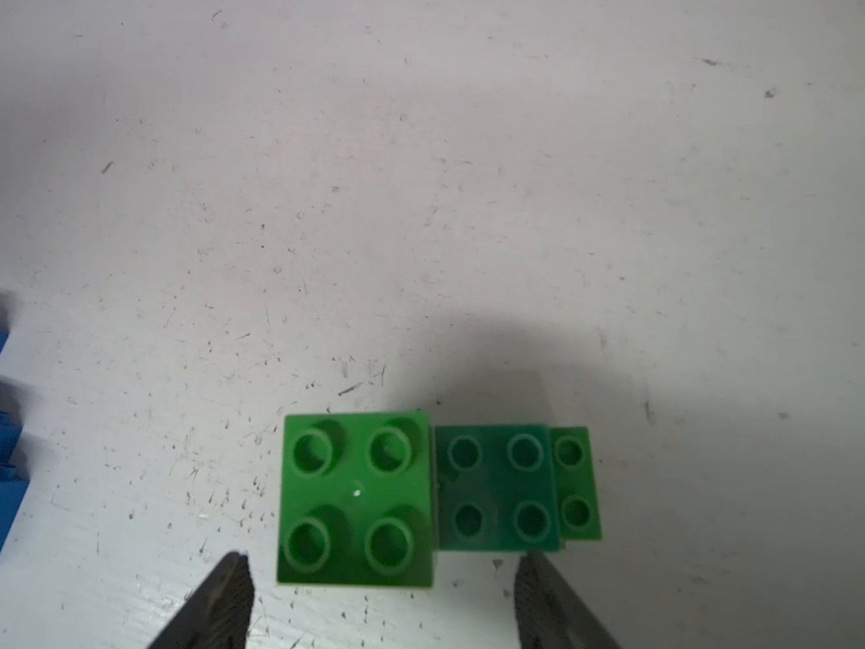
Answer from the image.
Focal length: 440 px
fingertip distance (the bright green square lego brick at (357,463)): 1 in
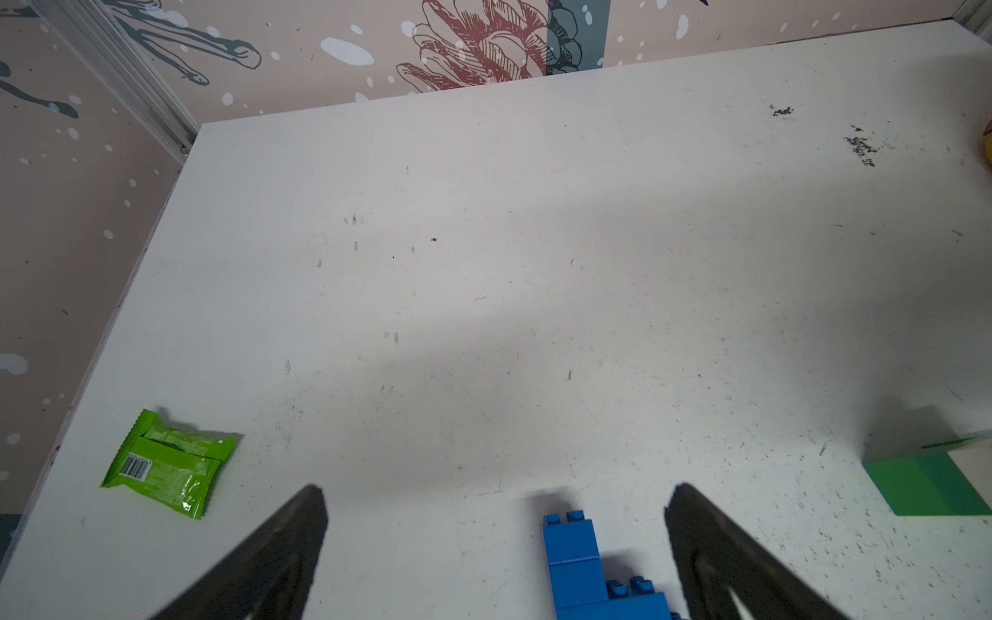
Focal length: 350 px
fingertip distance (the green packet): 12 in
